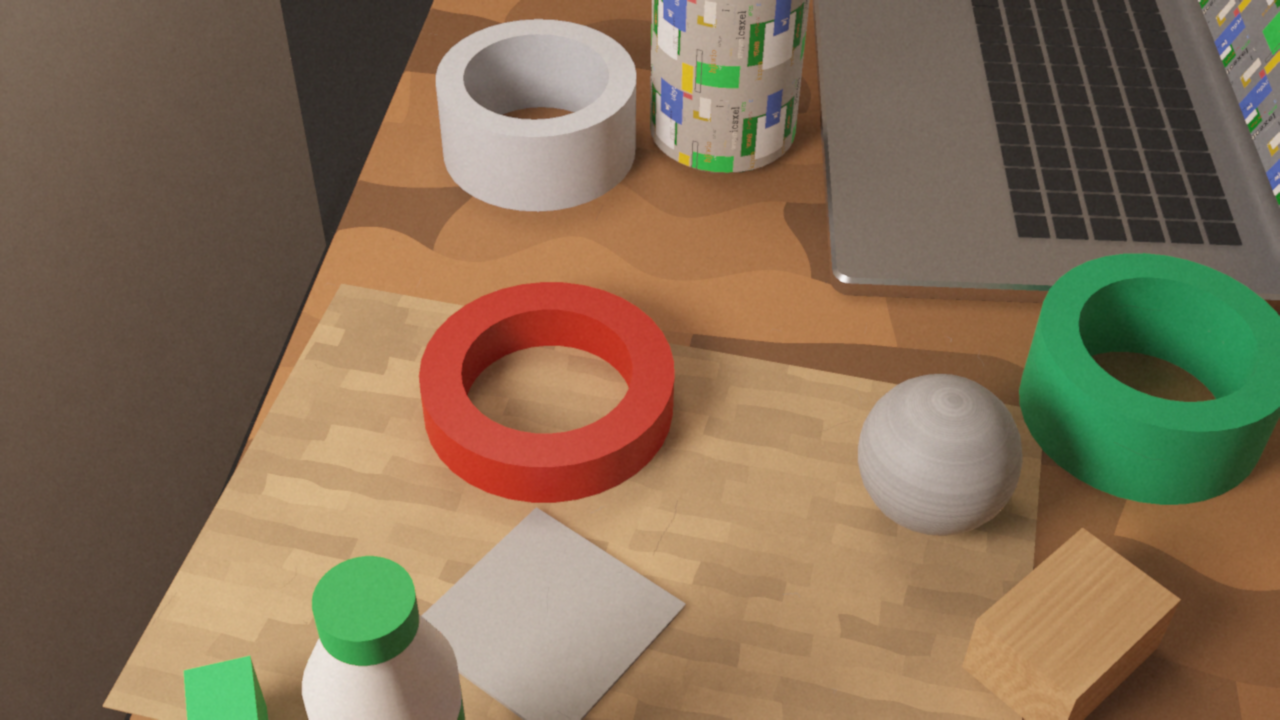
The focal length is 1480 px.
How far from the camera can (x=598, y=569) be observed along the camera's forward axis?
0.61 meters

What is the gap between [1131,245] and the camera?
29.03 inches

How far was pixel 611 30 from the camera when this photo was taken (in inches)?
34.84

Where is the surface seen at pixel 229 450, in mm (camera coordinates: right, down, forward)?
(-419, 92, 1512)

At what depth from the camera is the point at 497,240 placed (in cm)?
75.3

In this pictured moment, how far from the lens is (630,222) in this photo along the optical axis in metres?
0.76

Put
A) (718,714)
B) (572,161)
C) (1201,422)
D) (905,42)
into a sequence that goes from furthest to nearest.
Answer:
(905,42) > (572,161) > (1201,422) > (718,714)

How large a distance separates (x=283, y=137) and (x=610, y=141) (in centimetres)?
90.1

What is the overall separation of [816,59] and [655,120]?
0.417ft

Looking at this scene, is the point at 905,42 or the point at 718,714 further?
the point at 905,42

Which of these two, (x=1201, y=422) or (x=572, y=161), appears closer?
(x=1201, y=422)

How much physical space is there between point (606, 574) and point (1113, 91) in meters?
0.43

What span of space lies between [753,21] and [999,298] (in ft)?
0.59

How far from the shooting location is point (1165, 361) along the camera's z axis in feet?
2.29

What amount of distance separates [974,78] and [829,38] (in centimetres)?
8.7

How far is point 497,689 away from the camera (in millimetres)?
569

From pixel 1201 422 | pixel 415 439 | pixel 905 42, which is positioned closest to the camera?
pixel 1201 422

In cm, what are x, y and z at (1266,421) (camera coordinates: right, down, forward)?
(26.0, 2.5, 61.4)

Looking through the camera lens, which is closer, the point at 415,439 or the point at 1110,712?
the point at 1110,712

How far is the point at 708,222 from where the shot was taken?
0.76m

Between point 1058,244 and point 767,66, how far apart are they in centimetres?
17.0

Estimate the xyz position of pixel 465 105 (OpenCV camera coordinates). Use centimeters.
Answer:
(-8.9, -12.9, 75.2)

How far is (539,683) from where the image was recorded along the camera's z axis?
1.872 ft
